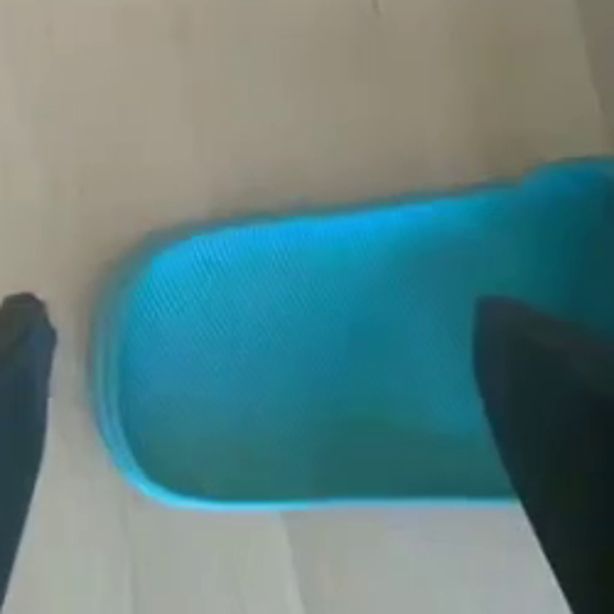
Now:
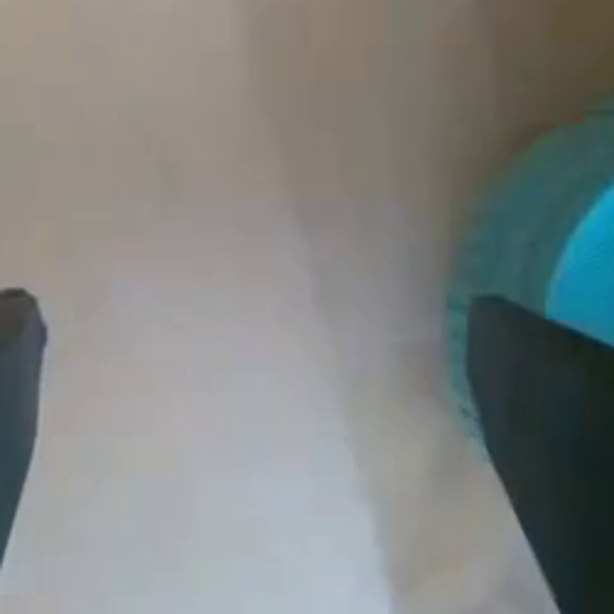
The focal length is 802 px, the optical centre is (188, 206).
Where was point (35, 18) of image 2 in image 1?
[359, 158]
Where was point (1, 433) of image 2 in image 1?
on the gripper
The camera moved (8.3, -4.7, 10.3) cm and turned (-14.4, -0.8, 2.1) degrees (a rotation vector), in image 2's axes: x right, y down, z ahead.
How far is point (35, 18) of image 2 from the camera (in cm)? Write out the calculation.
Match in image 1: (359, 158)
Lens distortion: small
With the camera's turn undone = (359, 158) rotated by (14.4, 0.8, -2.1) degrees = (374, -59)
Disparity in x = 374 - 35 = 339 px
Pixels from centre = 374 - 188 = 186 px
Depth = (focal length * move right - pixels from centre * move ahead) / disparity = (802 * 8.3 - 186 * 10.3) / 339 = (6656.6 - 1915.8) / 339 = 4740.8 / 339 = 14.0 cm
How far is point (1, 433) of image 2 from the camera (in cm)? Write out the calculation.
Match in image 1: it moves with the camera, so can't triangulate
Estimated depth ~ 8.7 cm
